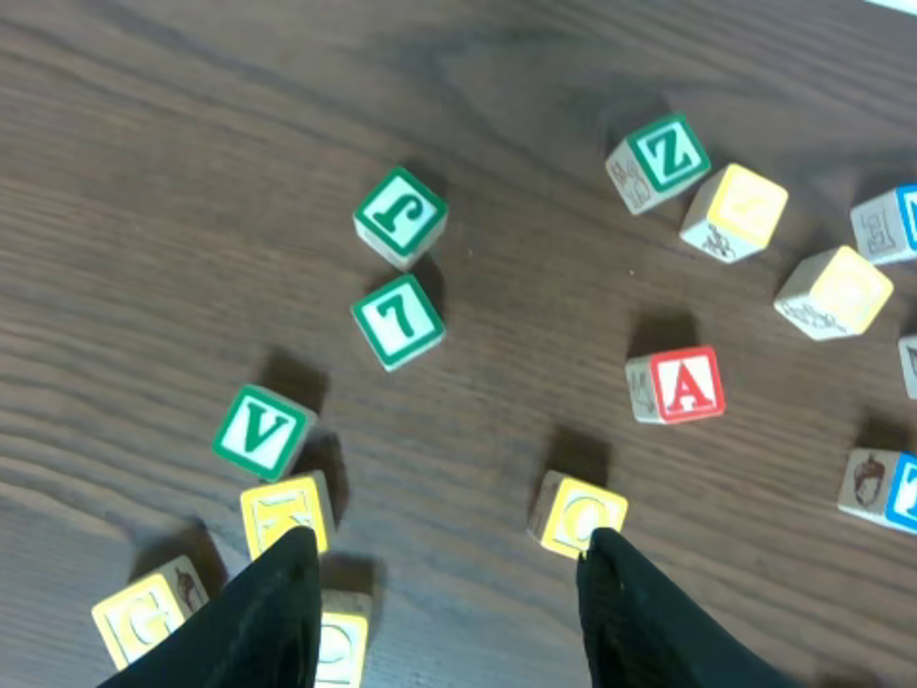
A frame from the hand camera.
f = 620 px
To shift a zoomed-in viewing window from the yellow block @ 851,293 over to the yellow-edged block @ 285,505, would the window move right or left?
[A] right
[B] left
[B] left

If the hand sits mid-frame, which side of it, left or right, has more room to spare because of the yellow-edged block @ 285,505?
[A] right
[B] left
[A] right

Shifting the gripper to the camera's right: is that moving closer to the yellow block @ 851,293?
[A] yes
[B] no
[A] yes

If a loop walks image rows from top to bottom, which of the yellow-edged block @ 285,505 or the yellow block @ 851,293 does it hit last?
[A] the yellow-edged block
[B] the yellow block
[A] the yellow-edged block

